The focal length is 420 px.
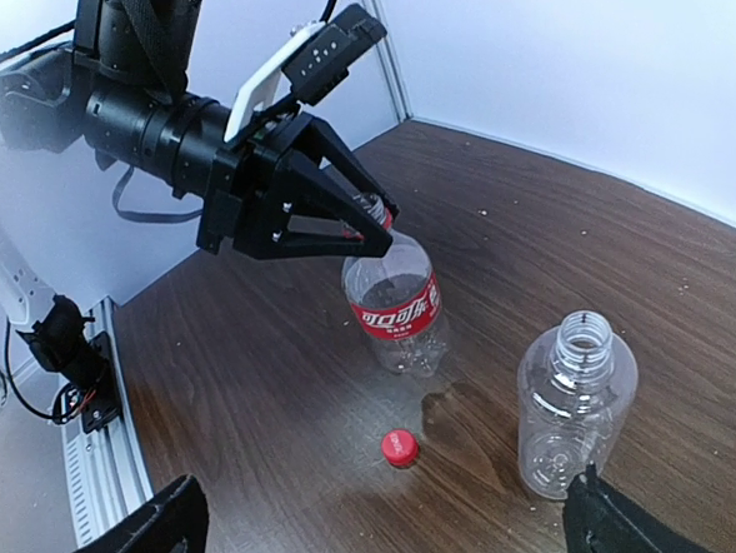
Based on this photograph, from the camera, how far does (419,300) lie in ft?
0.897

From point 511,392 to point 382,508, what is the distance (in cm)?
15.0

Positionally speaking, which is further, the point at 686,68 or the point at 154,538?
the point at 686,68

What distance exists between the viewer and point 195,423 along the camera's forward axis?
427mm

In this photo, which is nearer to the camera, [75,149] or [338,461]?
[338,461]

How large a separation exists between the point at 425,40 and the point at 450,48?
0.208 ft

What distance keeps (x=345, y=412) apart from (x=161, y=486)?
219mm

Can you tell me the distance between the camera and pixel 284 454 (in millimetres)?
371

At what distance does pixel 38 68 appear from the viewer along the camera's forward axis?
18.5 cm

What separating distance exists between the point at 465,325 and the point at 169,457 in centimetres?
35.1

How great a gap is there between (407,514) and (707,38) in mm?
574

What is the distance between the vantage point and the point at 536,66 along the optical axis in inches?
21.64

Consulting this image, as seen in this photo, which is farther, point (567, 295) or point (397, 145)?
point (397, 145)

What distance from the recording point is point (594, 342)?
18.1cm

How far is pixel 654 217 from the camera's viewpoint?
447 millimetres

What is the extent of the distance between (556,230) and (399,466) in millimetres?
333

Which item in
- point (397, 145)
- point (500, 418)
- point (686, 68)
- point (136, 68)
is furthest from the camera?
point (397, 145)

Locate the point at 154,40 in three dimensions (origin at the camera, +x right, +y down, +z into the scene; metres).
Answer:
(-0.112, -0.122, 0.178)

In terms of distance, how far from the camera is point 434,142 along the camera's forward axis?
74.2 cm

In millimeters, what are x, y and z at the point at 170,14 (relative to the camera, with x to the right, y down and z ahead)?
(-102, -134, 173)

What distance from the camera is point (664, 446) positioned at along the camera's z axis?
265mm

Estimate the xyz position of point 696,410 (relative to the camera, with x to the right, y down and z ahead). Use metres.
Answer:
(0.279, 0.114, 0.272)

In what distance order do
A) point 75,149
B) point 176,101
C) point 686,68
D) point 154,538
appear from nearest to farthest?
1. point 154,538
2. point 176,101
3. point 686,68
4. point 75,149
